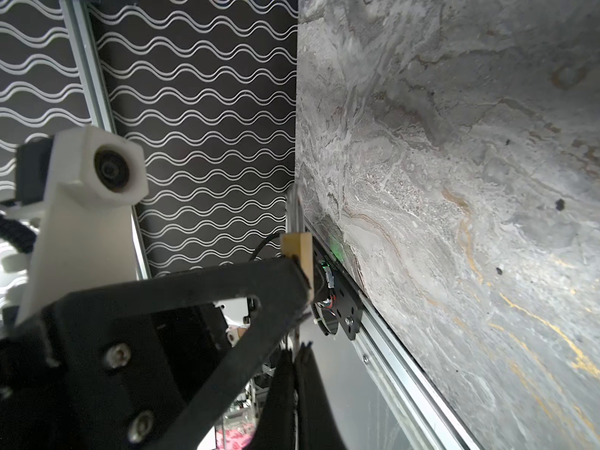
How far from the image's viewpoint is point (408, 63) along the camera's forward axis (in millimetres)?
232

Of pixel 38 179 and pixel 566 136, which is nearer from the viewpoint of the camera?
pixel 38 179

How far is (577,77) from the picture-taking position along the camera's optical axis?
12.9cm

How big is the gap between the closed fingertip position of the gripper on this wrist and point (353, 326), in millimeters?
302

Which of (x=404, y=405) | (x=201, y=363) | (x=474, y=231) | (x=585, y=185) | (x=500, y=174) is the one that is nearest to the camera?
(x=201, y=363)

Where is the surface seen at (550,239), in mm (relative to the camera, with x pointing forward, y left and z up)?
(148, -145, -7)

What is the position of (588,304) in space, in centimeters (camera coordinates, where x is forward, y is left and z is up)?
(13.7, -15.2, -3.9)

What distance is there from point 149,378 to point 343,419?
486 mm

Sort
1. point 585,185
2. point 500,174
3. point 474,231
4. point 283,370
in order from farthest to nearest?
1. point 474,231
2. point 500,174
3. point 585,185
4. point 283,370

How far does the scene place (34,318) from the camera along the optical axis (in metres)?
0.08

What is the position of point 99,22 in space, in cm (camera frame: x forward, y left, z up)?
(43.6, 35.9, 34.1)

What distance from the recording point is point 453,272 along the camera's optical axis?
21.4 cm

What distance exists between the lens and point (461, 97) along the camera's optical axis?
0.19m

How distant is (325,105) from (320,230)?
20.9cm

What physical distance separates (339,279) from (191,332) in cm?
31.2

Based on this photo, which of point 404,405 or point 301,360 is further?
point 404,405

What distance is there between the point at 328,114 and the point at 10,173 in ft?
2.01

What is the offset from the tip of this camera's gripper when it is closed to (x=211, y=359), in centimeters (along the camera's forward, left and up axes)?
(1.6, 3.6, -0.7)

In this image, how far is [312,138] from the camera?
47.6 centimetres

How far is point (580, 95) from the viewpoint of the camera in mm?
130

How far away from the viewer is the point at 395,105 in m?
0.26

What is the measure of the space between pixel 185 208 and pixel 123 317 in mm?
580

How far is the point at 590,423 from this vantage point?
5.62 inches

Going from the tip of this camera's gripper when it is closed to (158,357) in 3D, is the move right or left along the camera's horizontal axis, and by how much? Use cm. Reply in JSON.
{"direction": "left", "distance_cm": 4.7}

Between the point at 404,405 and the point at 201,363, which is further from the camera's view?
the point at 404,405

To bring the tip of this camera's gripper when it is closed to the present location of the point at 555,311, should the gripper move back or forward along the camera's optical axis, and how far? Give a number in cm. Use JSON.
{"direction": "forward", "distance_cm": 5.5}

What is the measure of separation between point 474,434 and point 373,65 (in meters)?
0.34
